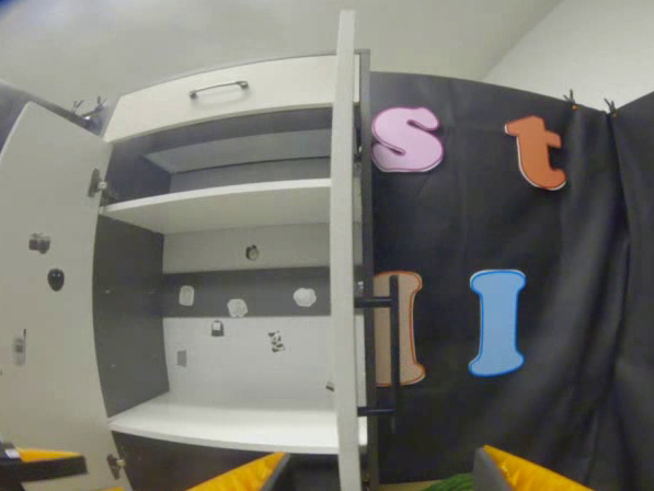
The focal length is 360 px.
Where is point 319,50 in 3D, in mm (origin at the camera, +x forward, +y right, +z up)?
(592, -32, 436)

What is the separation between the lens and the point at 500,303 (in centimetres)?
82.5

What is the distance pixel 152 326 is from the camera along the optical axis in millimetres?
773

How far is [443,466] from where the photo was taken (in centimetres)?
77.4

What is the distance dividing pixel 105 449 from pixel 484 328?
943 millimetres

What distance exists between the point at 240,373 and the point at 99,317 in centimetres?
38.6

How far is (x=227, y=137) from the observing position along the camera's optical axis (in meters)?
0.68

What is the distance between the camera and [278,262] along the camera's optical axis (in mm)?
831

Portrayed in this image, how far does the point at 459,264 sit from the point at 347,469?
723mm

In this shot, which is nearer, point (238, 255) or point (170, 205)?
point (170, 205)

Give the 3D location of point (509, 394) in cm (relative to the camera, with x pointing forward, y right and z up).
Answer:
(78.4, 49.8, -44.9)

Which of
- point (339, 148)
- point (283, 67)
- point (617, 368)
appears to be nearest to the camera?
point (339, 148)

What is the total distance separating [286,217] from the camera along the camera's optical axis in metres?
0.74

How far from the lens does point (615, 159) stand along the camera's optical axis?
0.84 m

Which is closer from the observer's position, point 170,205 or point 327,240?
point 170,205

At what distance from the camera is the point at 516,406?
77.1 centimetres

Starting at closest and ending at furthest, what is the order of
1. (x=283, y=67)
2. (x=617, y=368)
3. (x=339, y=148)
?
(x=339, y=148) < (x=283, y=67) < (x=617, y=368)

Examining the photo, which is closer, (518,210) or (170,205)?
(170,205)

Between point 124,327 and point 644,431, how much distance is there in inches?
53.86

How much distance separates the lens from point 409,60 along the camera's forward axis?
214.8 cm

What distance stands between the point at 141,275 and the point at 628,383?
1353mm

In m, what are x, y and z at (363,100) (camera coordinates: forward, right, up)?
(0.534, 0.049, 0.274)

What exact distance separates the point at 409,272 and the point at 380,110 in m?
0.53
